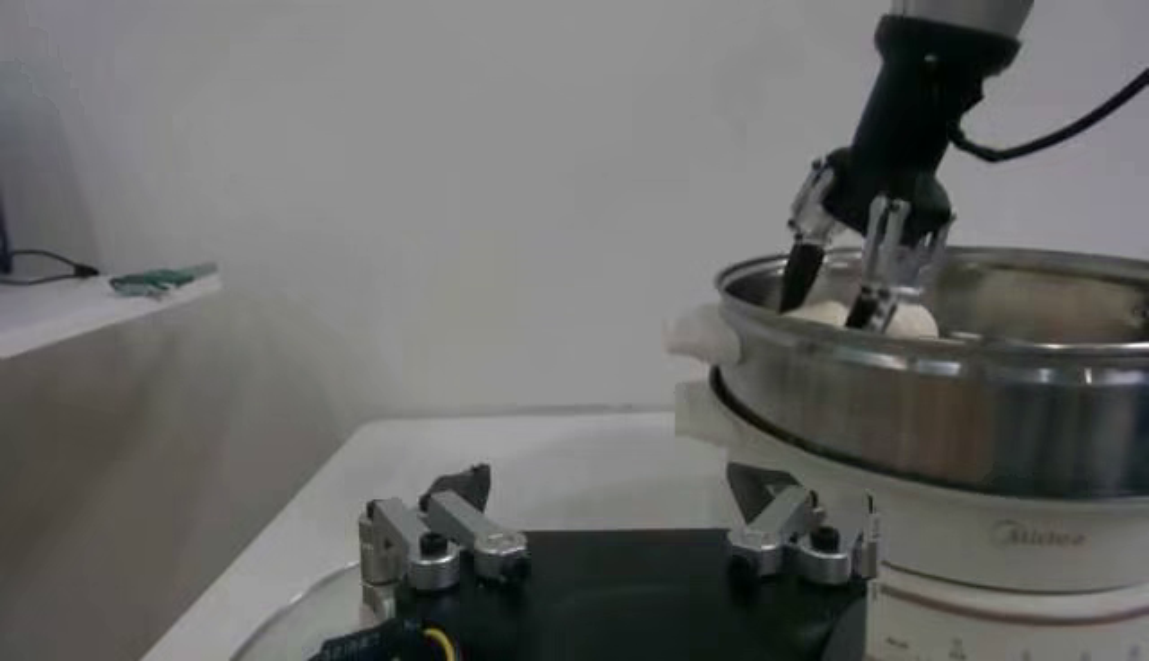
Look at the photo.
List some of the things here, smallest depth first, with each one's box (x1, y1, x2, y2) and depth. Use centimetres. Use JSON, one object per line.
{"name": "white electric steamer pot", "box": [666, 248, 1149, 661], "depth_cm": 26.7}
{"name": "green object", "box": [110, 262, 217, 298], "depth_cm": 54.9}

